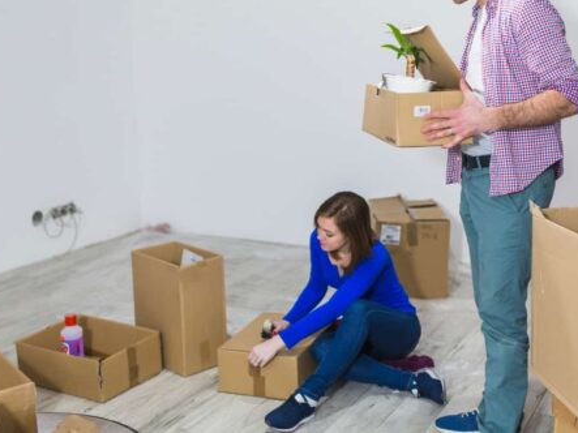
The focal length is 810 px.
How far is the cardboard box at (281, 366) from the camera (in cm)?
243.9
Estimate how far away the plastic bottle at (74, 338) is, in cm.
254.1
